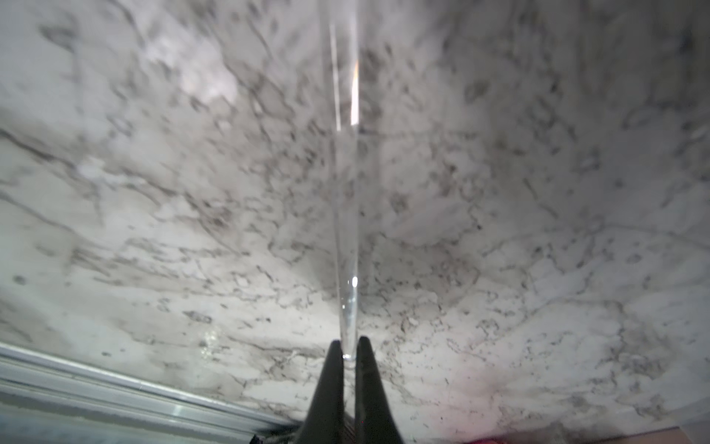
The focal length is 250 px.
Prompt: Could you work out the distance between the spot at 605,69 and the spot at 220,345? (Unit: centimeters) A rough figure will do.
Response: 16

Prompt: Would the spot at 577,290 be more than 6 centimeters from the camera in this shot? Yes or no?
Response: yes

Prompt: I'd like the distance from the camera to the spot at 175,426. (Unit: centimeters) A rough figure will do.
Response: 18

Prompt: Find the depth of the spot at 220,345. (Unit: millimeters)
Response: 115

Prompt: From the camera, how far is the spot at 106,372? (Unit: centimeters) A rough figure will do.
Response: 12

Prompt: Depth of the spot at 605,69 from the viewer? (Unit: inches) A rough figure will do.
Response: 2

